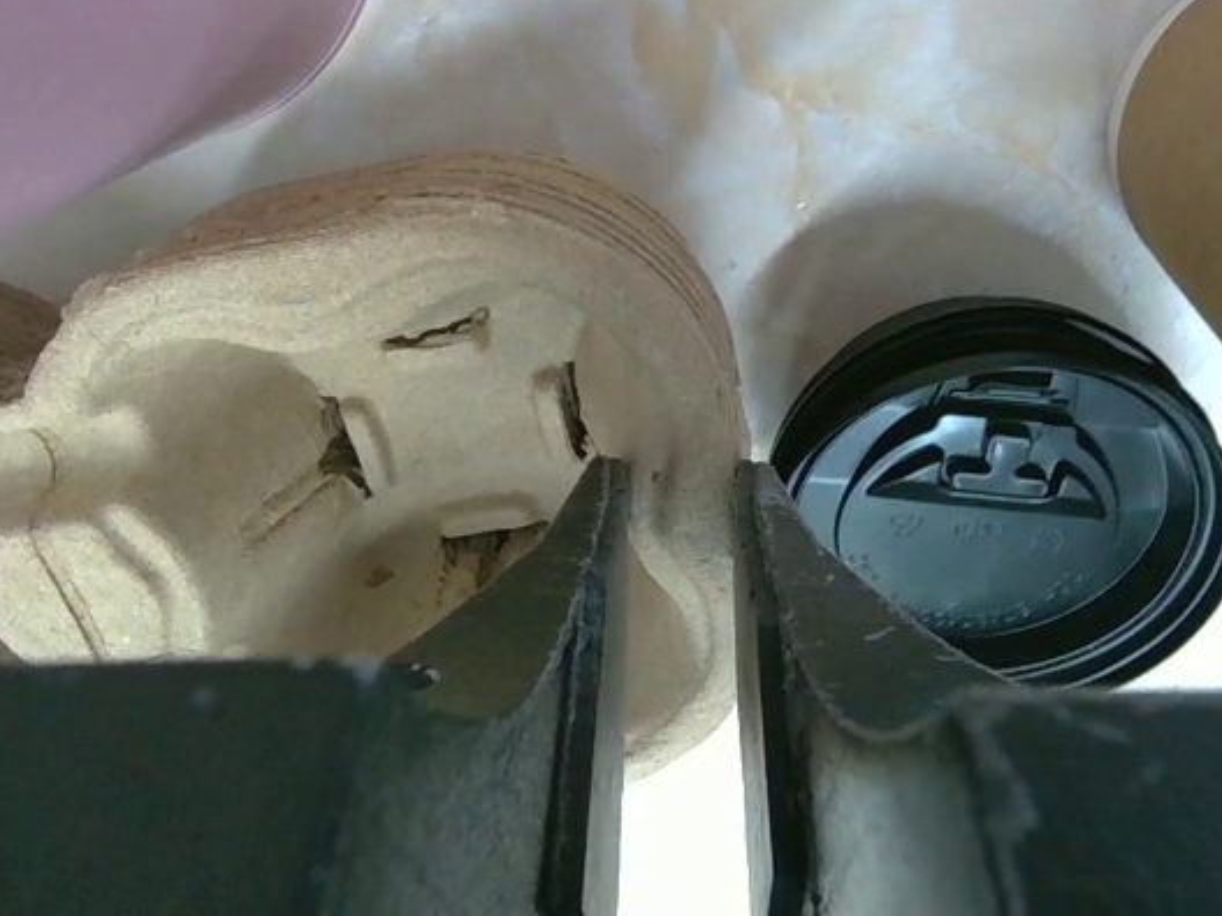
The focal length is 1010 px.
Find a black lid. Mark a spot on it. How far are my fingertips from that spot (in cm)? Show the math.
Where the fingertips would meet: pixel (684, 490), depth ~ 14.9 cm
Black lid: pixel (1005, 469), depth ~ 20.1 cm
Forward = object depth - fingertip depth = 20.1 - 14.9 = 5.2 cm
Right of the fingertips ~ 6.4 cm
Down from the fingertips ~ 0.3 cm
Distance = sqrt(forward**2 + right**2 + down**2) = sqrt(5.2**2 + 6.4**2 + 0.3**2) = 8.3 cm
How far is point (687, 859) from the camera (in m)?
0.285
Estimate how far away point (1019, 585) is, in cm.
21.7
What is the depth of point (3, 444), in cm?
15.8
